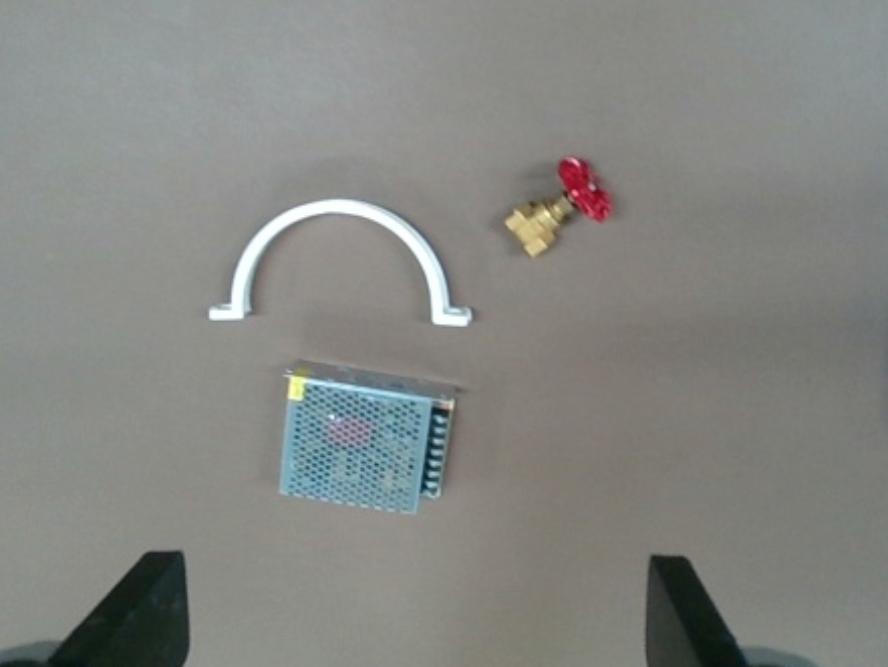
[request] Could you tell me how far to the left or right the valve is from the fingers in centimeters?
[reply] right: 5.8
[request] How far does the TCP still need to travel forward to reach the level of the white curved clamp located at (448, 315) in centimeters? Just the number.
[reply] 42.7
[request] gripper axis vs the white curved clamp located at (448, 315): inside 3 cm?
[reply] yes
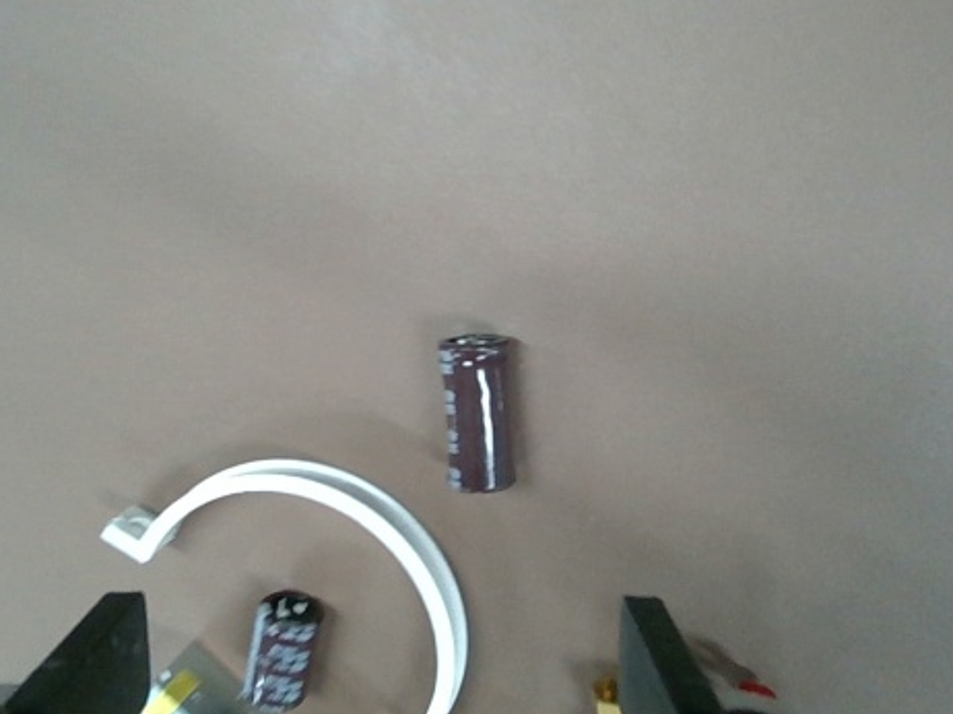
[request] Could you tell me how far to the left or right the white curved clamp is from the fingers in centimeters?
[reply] left: 12.9
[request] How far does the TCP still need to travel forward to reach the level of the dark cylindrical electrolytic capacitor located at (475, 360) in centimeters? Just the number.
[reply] 15.8
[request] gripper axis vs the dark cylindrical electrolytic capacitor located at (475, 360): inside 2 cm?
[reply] no
